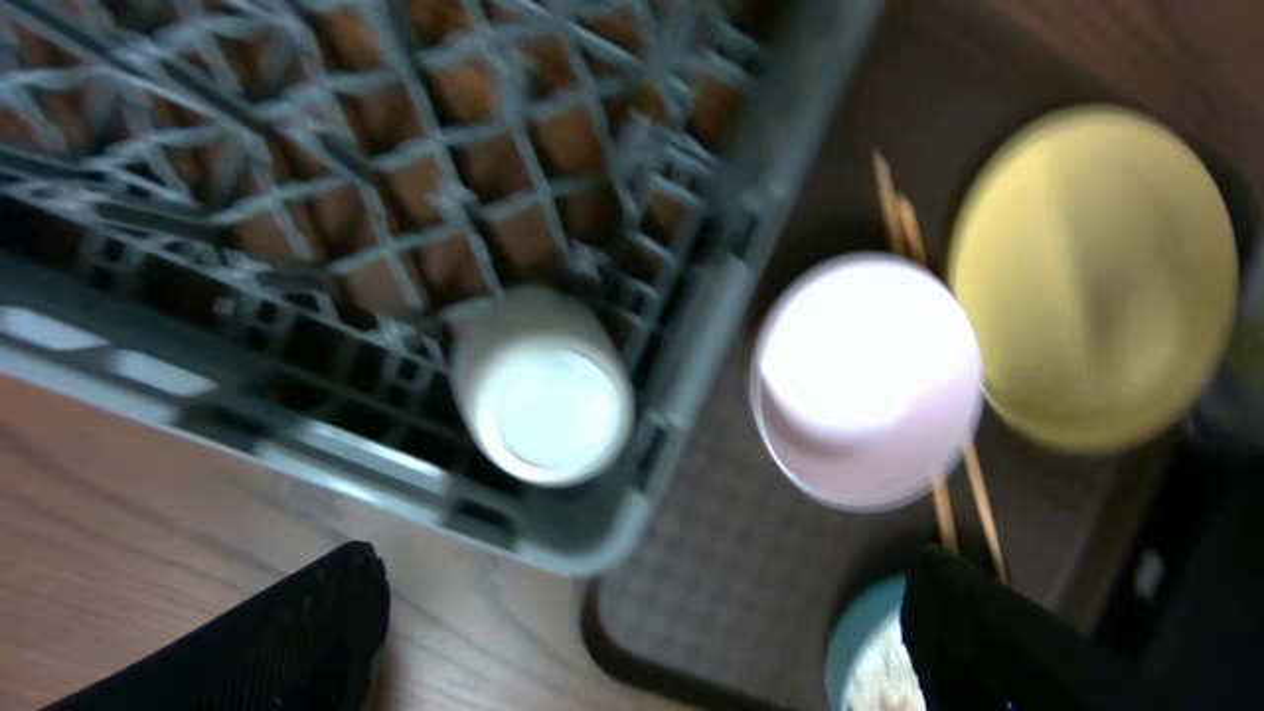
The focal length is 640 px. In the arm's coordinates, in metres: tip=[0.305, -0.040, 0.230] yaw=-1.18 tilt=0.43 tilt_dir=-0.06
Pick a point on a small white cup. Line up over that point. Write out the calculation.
Small white cup: at (542, 388)
Where the gripper would land: (558, 426)
Error right in the picture ≈ -0.005 m
Error up in the picture ≈ 0.013 m
Picture right, in the arm's axes = (cos(yaw), sin(yaw)) = (cos(-1.18), sin(-1.18)) = (0.381, -0.925)
Picture up, in the arm's axes = (-sin(yaw), cos(yaw)) = (0.925, 0.381)
Move = error right · picture right + error up · picture up = -0.005 · (0.381, -0.925) + 0.013 · (0.925, 0.381) = (0.010, 0.010) m
New position = tip + move = (0.305, -0.040) + (0.010, 0.010) = (0.315, -0.030) m
Distance to move = √(0.010² + 0.010²) = 0.014 m
Lined up before the move (within 0.02 m)? 0.014 < 0.02, so yes
